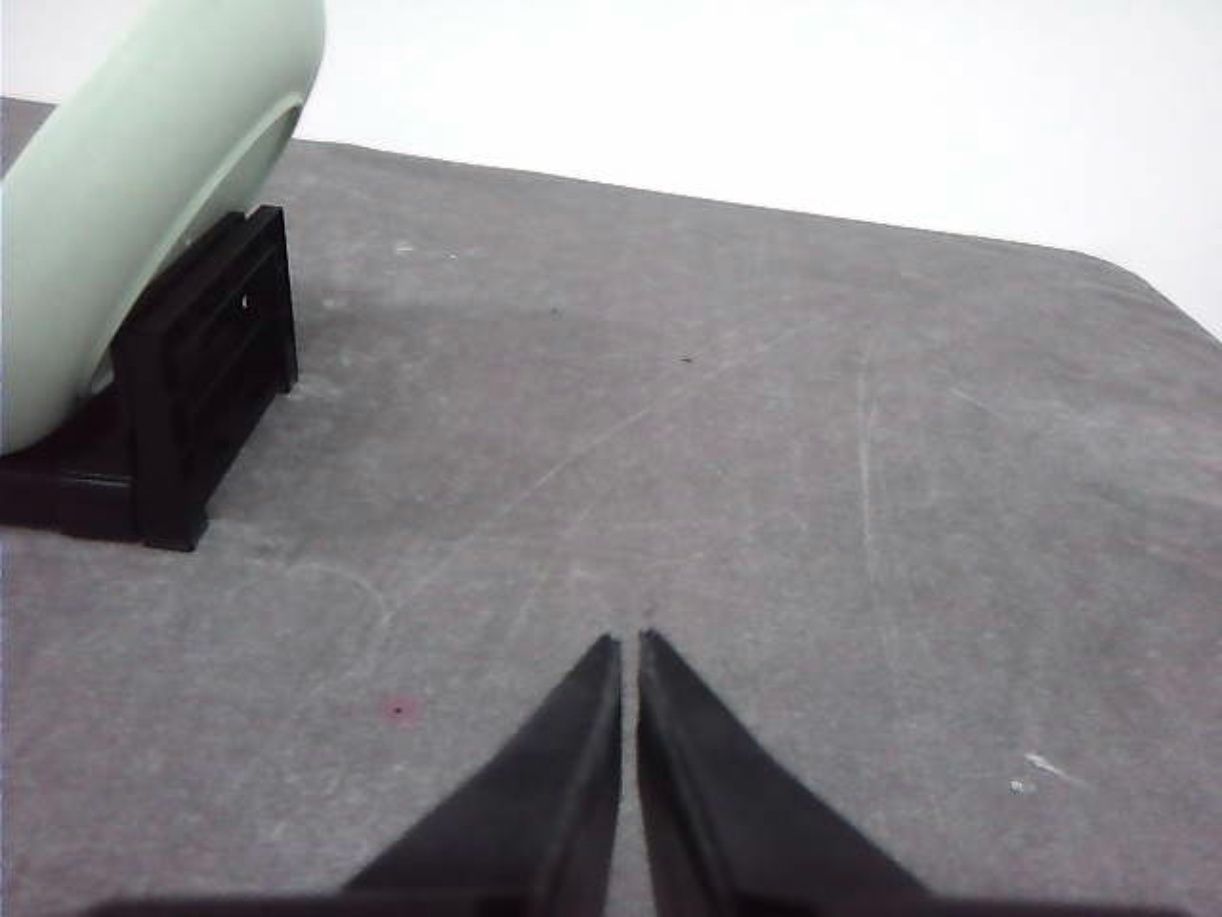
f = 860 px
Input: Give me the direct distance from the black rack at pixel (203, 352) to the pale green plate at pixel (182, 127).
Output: About 0.086 metres, straight-line.
